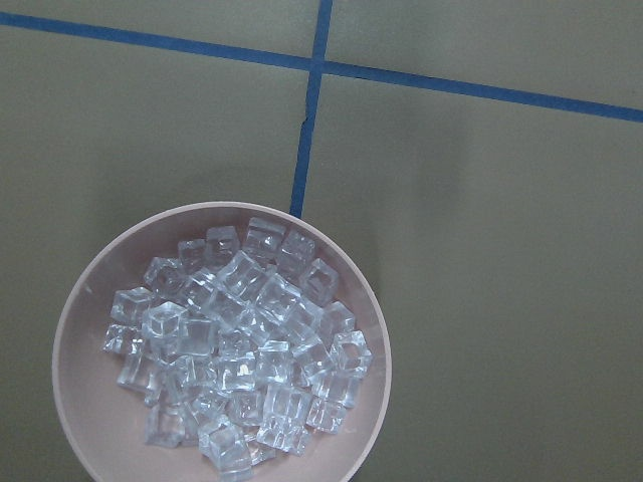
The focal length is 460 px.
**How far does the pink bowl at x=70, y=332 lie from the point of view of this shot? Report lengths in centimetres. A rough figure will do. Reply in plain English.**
In this image, the depth of the pink bowl at x=70, y=332 is roughly 28 centimetres.

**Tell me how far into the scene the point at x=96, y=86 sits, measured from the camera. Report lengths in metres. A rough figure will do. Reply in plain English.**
The point at x=96, y=86 has a depth from the camera of 0.37 metres.

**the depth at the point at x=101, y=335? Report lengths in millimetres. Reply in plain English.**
From the lens, the point at x=101, y=335 is about 313 millimetres away.

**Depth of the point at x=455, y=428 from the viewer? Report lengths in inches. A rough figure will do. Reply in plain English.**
Measured from the camera, the point at x=455, y=428 is 15 inches away.

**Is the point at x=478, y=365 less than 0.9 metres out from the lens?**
yes

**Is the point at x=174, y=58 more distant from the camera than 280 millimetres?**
yes

